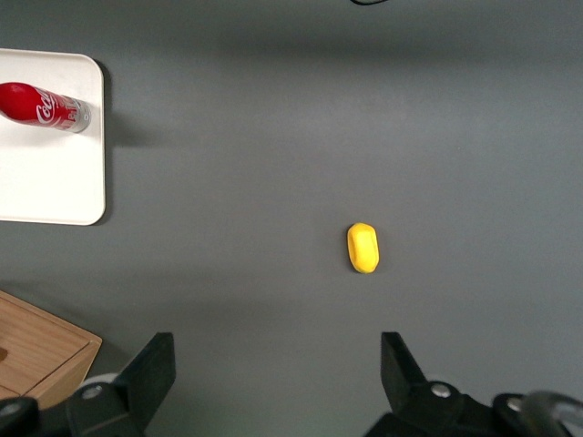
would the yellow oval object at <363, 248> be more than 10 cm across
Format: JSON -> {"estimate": false}
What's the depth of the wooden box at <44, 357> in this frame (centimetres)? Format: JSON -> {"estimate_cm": 51.1}
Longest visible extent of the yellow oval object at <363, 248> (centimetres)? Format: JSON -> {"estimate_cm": 7.8}
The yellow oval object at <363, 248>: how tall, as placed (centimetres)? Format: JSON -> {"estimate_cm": 4.7}
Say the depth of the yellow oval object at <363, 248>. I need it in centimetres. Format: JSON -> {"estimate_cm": 54.0}
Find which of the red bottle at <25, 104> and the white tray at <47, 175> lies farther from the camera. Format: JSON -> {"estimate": "white tray"}
